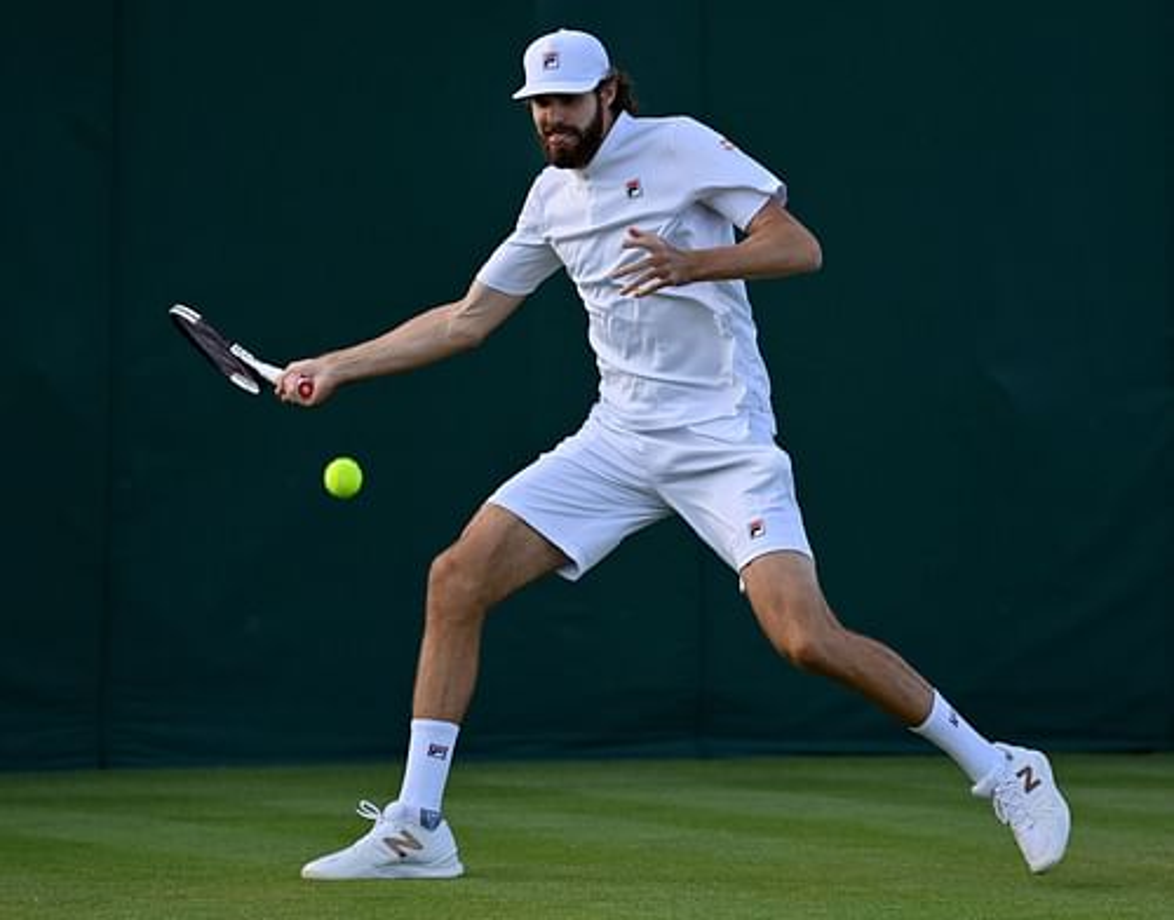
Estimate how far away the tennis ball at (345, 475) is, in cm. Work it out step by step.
Edge pixels: (343, 456), (343, 499)
Actual size: about 9.7 cm
Apparent size = 499 - 456 = 43 px
Focal length: about 6010 px
Distance from the camera = focal length * actual size / apparent size = 6010 * 9.7 / 43 = 1355.7 cm
